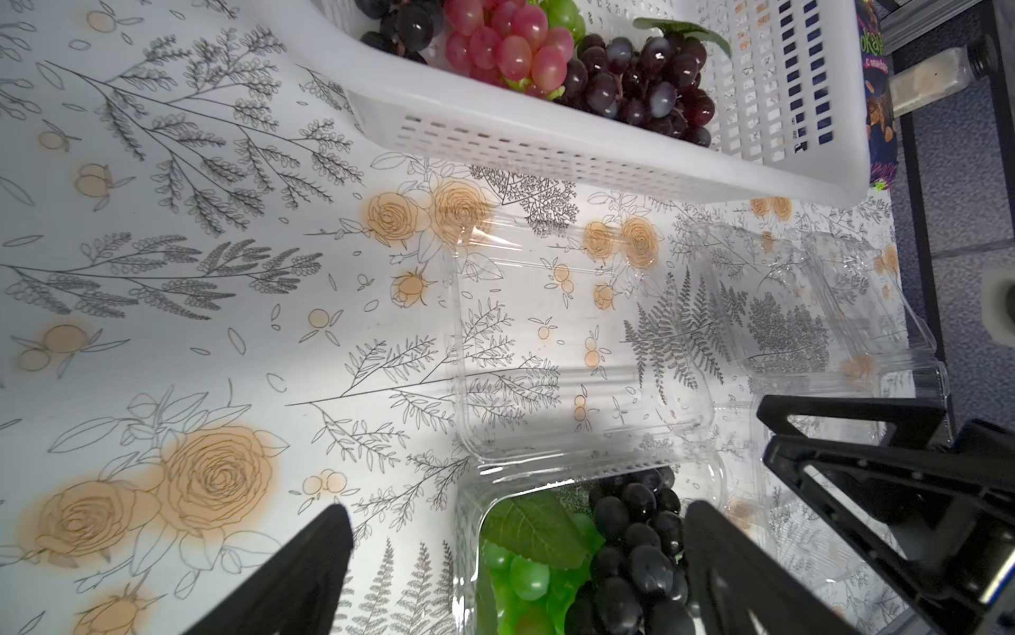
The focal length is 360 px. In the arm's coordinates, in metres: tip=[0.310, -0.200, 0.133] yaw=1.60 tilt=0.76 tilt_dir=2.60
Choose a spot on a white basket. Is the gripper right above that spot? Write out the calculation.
White basket: at (787, 128)
Going straight down, the gripper lands at: (416, 442)
Gap right in the image ≈ 0.248 m
Gap up in the image ≈ 0.204 m
Image right, in the arm's axes = (cos(yaw), sin(yaw)) = (cos(1.60), sin(1.60)) = (-0.029, 1.000)
Image up, in the arm's axes = (-sin(yaw), cos(yaw)) = (-1.000, -0.029)
Move = gap right · image right + gap up · image up = 0.248 · (-0.029, 1.000) + 0.204 · (-1.000, -0.029) = (-0.211, 0.242) m
New position = tip + move = (0.310, -0.200) + (-0.211, 0.242) = (0.099, 0.042) m
Distance to move = √((-0.211)² + 0.242²) = 0.321 m
Lined up (within 0.02 m)? 0.321 ≥ 0.02, so no
